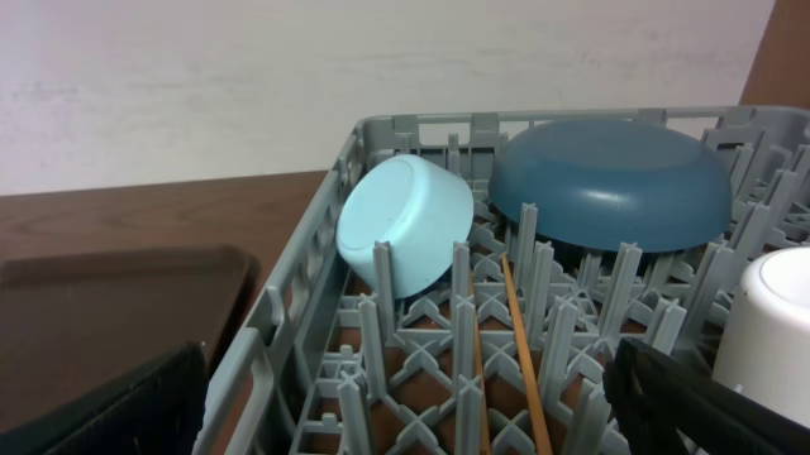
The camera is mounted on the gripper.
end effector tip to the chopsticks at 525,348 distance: 21.1 centimeters
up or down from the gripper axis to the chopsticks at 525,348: down
